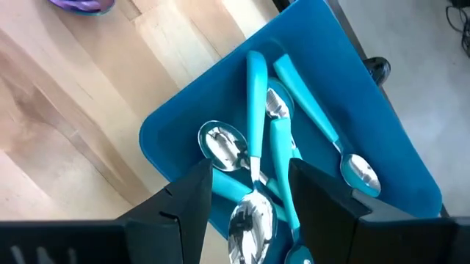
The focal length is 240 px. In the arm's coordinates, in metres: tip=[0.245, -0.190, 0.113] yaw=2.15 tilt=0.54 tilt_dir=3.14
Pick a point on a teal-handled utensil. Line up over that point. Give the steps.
Teal-handled utensil: pixel (229, 188)
Spot straight below the gripper: (204, 161)
Gap right in the picture ≈ 0.021 m
Gap up in the picture ≈ -0.023 m
Picture right, in the arm's axes = (cos(yaw), sin(yaw)) = (cos(2.15), sin(2.15)) = (-0.547, 0.837)
Picture up, in the arm's axes = (-sin(yaw), cos(yaw)) = (-0.837, -0.547)
Move = gap right · picture right + gap up · picture up = 0.021 · (-0.547, 0.837) + (-0.023) · (-0.837, -0.547) = (0.008, 0.030) m
New position = tip + move = (0.245, -0.190) + (0.008, 0.030) = (0.253, -0.160) m
Length of the move = √(0.008² + 0.030²) = 0.031 m
Lined up already (within 0.02 m)? 0.031 ≥ 0.02, so no
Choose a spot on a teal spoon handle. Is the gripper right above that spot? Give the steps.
Teal spoon handle: pixel (289, 76)
Spot straight below the gripper: (204, 161)
Gap right in the picture ≈ 0.079 m
Gap up in the picture ≈ 0.083 m
Picture right, in the arm's axes = (cos(yaw), sin(yaw)) = (cos(2.15), sin(2.15)) = (-0.547, 0.837)
Picture up, in the arm's axes = (-sin(yaw), cos(yaw)) = (-0.837, -0.547)
Move = gap right · picture right + gap up · picture up = 0.079 · (-0.547, 0.837) + 0.083 · (-0.837, -0.547) = (-0.113, 0.021) m
New position = tip + move = (0.245, -0.190) + (-0.113, 0.021) = (0.132, -0.169) m
Length of the move = √((-0.113)² + 0.021²) = 0.115 m
Lined up (within 0.02 m)? 0.115 ≥ 0.02, so no
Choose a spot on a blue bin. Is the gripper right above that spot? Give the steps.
Blue bin: pixel (304, 34)
Spot straight below the gripper: (204, 161)
Gap right in the picture ≈ 0.089 m
Gap up in the picture ≈ 0.122 m
Picture right, in the arm's axes = (cos(yaw), sin(yaw)) = (cos(2.15), sin(2.15)) = (-0.547, 0.837)
Picture up, in the arm's axes = (-sin(yaw), cos(yaw)) = (-0.837, -0.547)
Move = gap right · picture right + gap up · picture up = 0.089 · (-0.547, 0.837) + 0.122 · (-0.837, -0.547) = (-0.151, 0.008) m
New position = tip + move = (0.245, -0.190) + (-0.151, 0.008) = (0.094, -0.182) m
Length of the move = √((-0.151)² + 0.008²) = 0.151 m
Lined up (within 0.02 m)? 0.151 ≥ 0.02, so no
